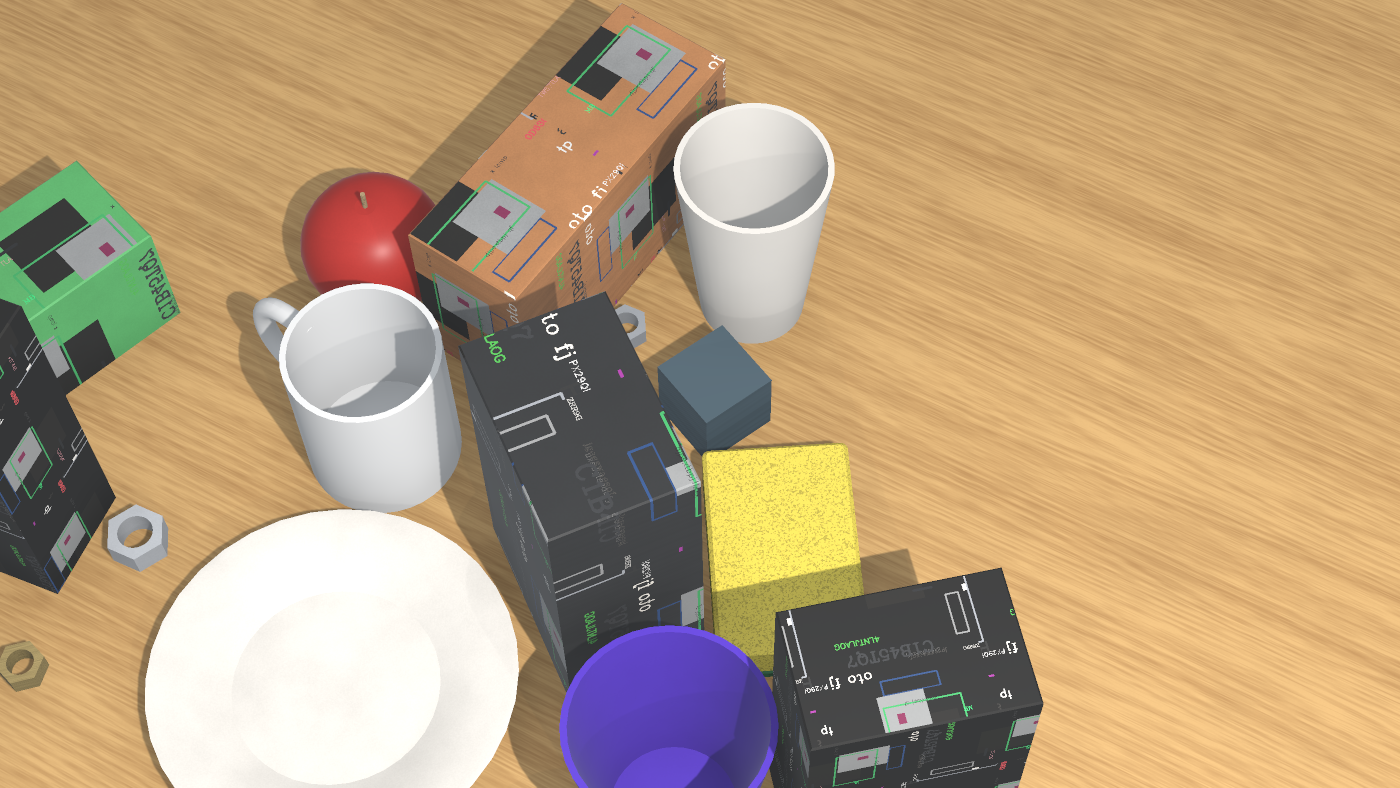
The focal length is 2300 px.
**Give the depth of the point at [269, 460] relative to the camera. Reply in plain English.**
It's roughly 113 centimetres from the lens.

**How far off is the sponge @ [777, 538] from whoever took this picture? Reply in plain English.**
Around 107 centimetres.

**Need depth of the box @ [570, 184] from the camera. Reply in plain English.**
It's about 109 centimetres away.

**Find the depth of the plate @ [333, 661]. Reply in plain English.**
107 centimetres from the camera.

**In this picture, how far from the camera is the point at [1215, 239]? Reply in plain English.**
The point at [1215, 239] sits about 119 centimetres away.

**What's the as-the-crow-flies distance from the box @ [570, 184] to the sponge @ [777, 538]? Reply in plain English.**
About 19 centimetres.

